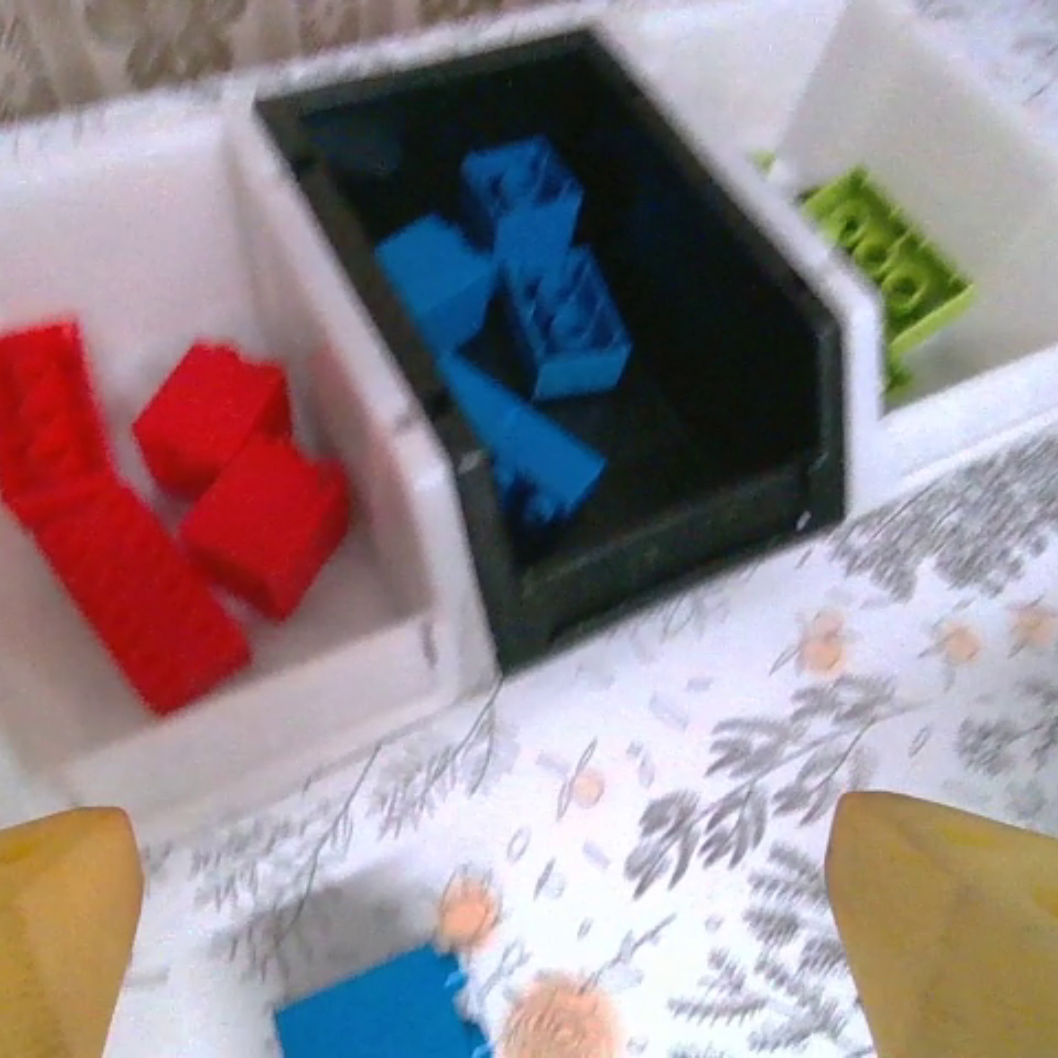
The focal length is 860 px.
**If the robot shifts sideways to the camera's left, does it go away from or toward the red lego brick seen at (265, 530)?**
toward

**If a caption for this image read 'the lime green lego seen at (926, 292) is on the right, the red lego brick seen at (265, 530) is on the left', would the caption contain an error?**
no

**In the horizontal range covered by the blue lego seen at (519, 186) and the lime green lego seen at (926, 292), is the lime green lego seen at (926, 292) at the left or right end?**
right

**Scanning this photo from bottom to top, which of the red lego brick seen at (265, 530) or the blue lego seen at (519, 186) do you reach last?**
the blue lego

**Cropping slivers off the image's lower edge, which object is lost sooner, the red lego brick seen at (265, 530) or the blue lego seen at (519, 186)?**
the red lego brick

